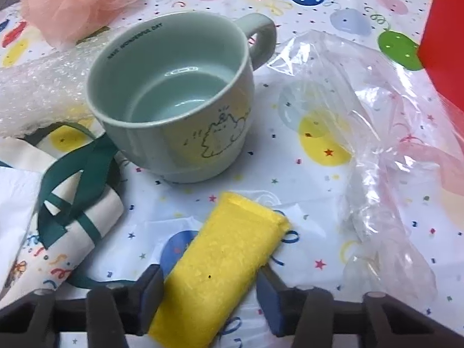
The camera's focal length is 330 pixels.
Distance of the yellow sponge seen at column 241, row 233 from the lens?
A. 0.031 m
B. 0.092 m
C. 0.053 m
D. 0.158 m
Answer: D.
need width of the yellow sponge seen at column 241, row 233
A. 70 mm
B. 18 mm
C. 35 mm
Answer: C.
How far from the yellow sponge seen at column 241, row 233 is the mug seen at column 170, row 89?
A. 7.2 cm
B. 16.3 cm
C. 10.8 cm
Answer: C.
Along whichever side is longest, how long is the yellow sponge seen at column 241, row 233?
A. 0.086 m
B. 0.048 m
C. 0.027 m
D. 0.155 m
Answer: A.
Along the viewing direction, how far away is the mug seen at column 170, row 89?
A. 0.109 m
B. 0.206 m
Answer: B.
